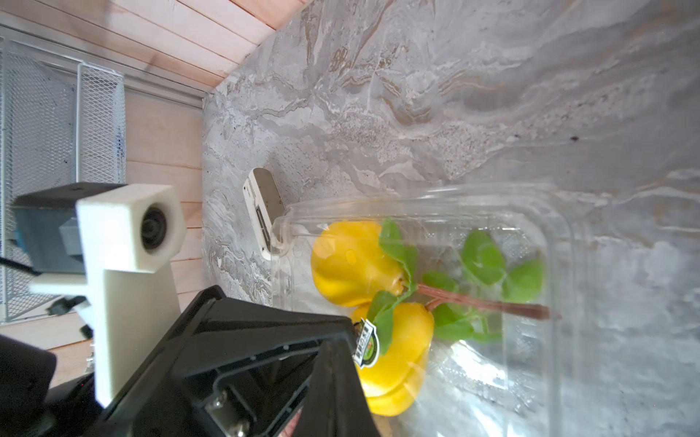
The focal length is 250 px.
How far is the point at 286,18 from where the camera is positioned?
305 millimetres

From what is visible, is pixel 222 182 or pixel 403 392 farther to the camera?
pixel 222 182

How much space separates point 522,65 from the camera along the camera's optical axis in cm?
13.3

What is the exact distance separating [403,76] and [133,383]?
0.23 meters

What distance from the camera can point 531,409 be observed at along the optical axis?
132 mm

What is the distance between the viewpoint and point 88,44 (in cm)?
37.8

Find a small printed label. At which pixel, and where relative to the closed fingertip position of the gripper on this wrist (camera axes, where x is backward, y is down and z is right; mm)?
[365, 342], offset (-21, 6, 14)

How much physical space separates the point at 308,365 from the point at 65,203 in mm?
117

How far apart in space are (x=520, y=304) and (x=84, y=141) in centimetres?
54.5

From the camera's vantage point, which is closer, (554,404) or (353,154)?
(554,404)

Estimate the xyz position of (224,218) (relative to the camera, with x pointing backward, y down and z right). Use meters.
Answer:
(-0.439, 0.005, -0.199)

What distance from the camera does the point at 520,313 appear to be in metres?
0.13

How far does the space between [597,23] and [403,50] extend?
10.6 cm

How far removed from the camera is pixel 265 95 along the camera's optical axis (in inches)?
13.11

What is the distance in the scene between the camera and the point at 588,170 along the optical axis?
0.12m

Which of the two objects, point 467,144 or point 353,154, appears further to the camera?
point 353,154

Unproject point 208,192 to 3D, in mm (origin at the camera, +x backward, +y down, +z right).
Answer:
(-500, -45, -260)

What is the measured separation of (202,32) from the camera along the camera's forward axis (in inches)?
13.60
